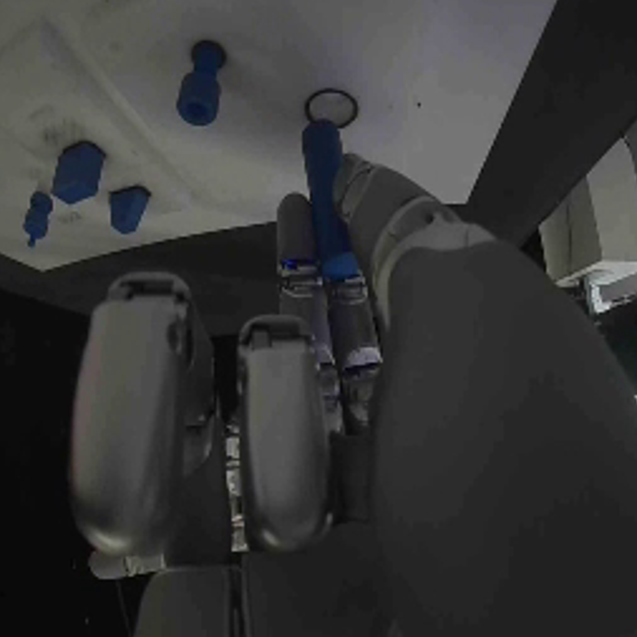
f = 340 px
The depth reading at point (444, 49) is 10.6 cm.
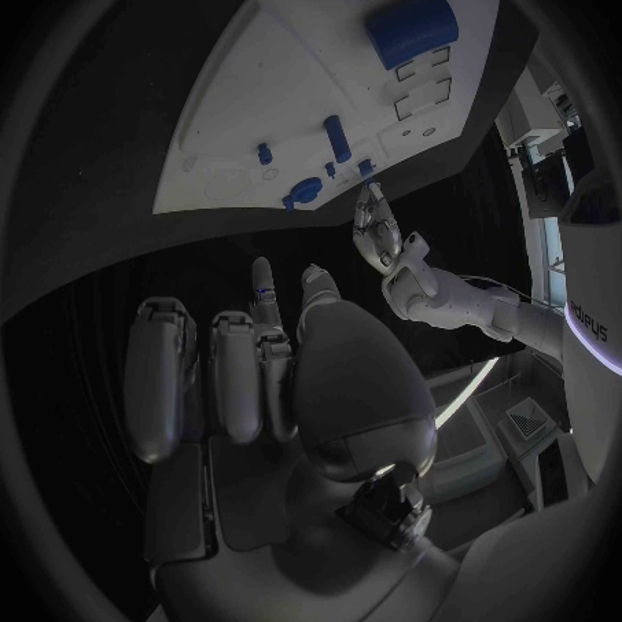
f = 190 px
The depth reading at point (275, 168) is 21.2 cm.
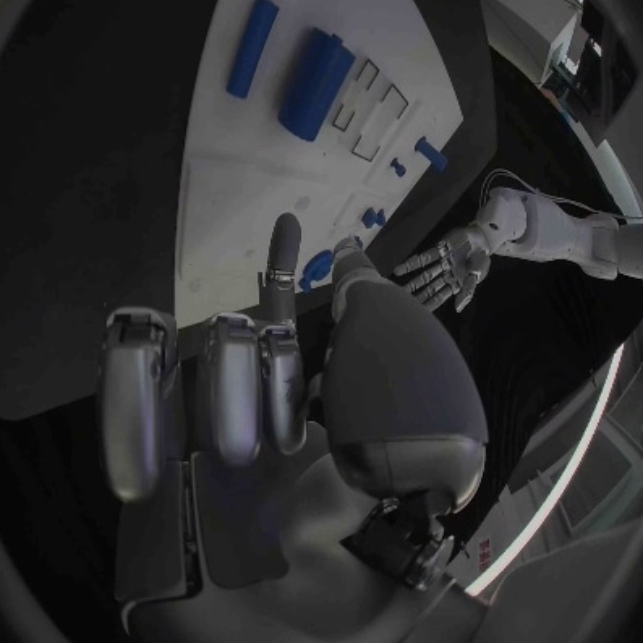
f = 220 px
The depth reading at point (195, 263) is 18.5 cm.
